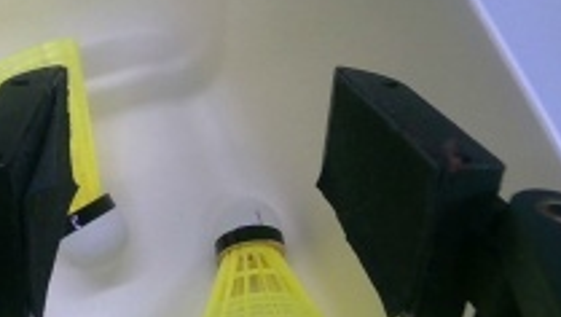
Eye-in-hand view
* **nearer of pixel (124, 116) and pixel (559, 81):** Pixel (124, 116).
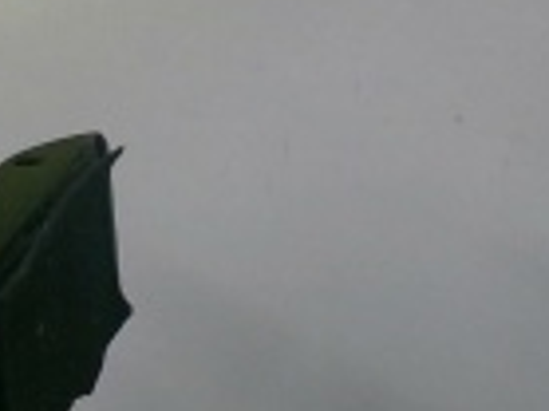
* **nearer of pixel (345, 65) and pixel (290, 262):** Pixel (290, 262).
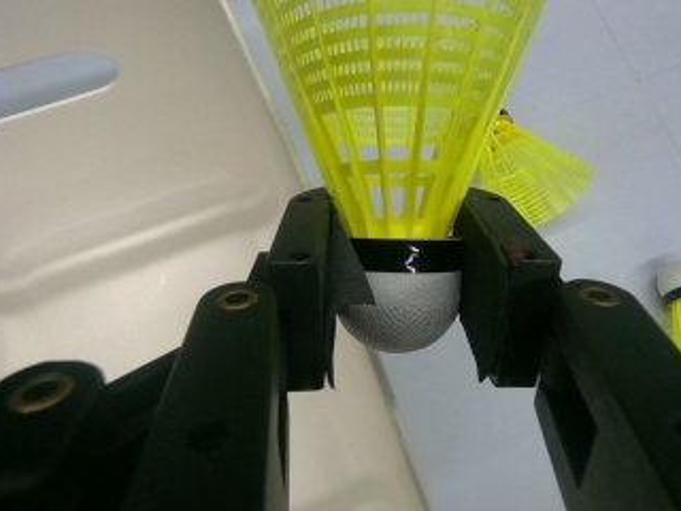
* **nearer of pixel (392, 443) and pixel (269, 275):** Pixel (269, 275).
